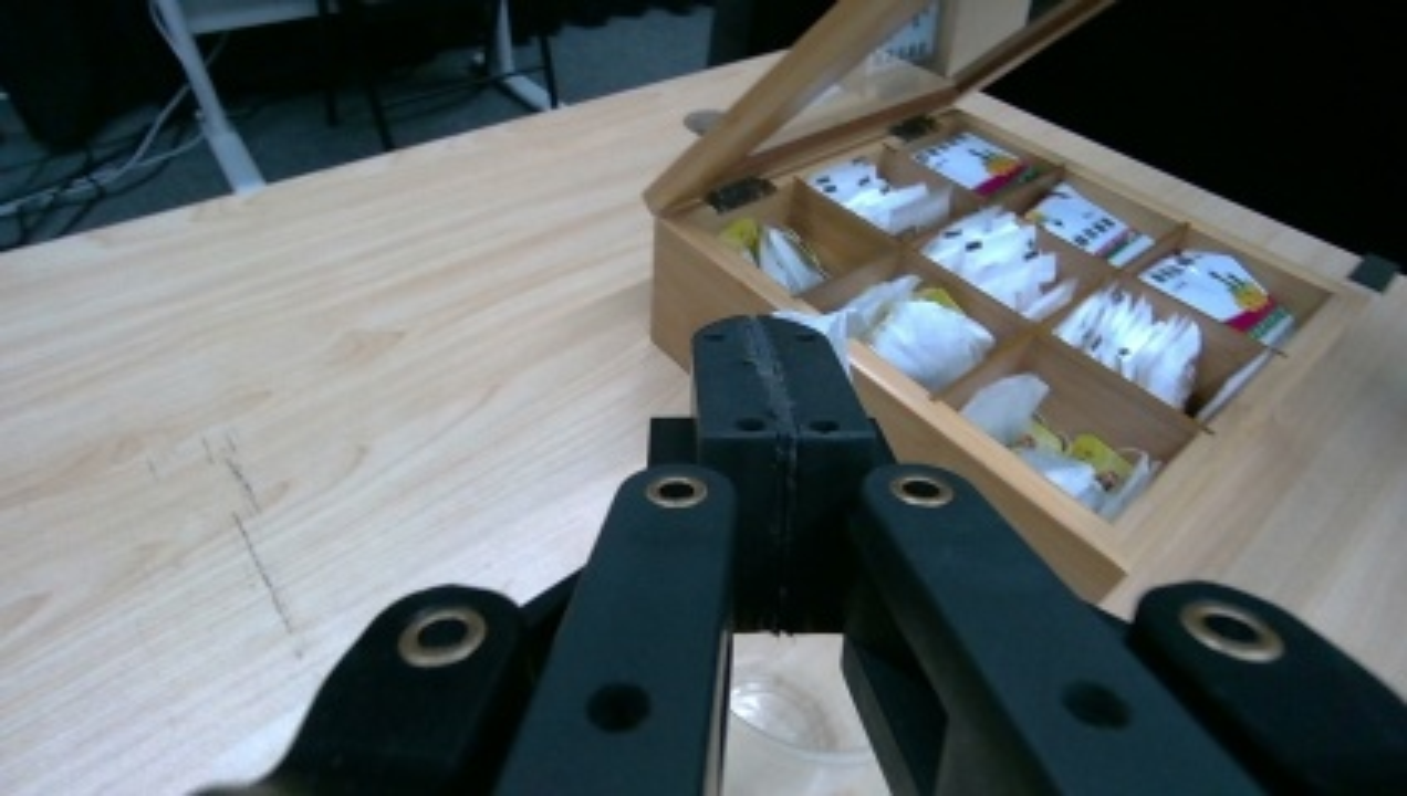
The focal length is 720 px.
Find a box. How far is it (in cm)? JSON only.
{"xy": [847, 131], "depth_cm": 36.9}
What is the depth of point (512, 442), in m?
0.322
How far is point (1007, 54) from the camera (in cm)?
39.1
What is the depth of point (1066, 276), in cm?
33.6
